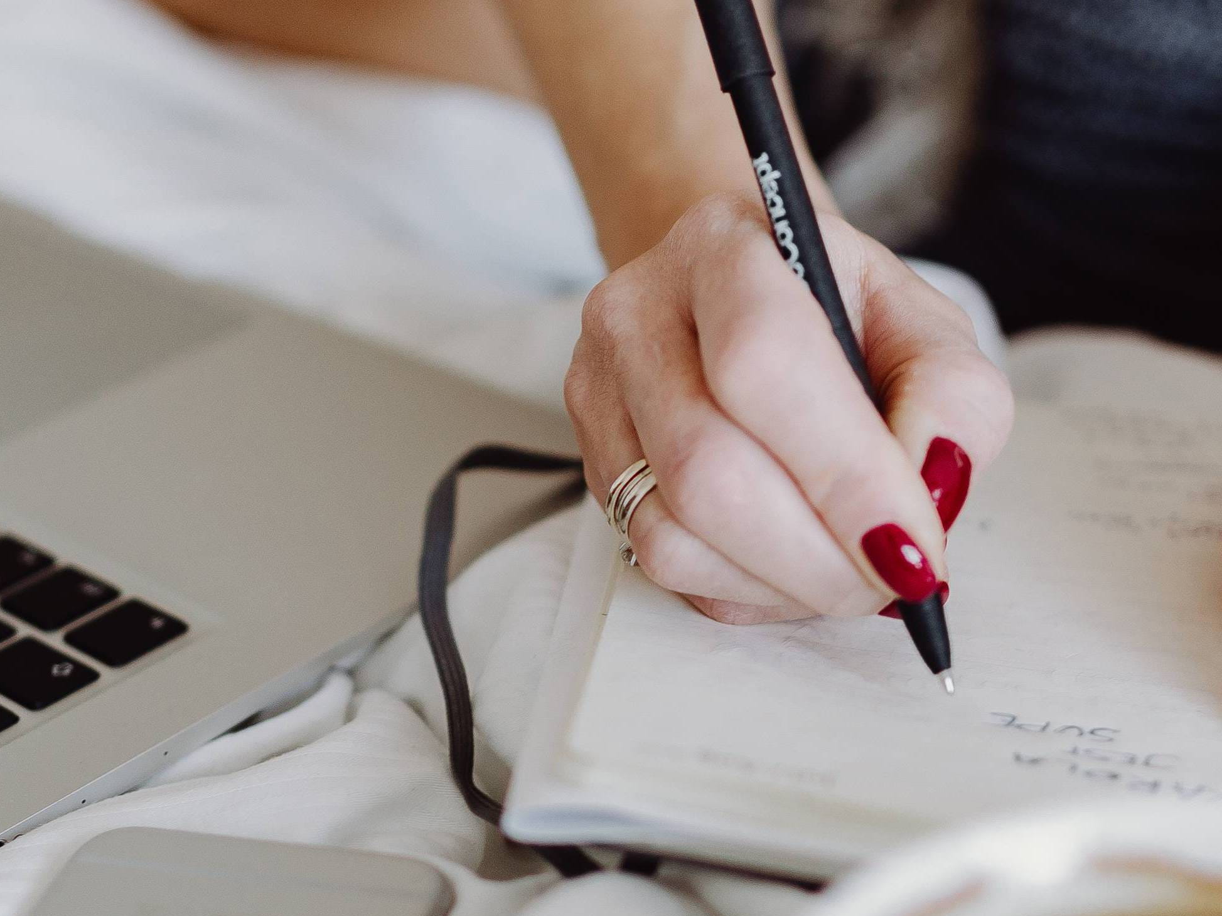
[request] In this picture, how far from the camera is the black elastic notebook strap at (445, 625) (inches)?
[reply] 19.0 in
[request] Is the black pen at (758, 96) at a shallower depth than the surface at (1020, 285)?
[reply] yes
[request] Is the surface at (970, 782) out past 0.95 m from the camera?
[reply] no
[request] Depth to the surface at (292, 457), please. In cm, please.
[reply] 54.2 cm
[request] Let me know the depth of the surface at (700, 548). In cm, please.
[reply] 43.9 cm
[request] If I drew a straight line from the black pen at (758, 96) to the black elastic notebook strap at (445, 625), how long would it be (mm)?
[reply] 95 mm
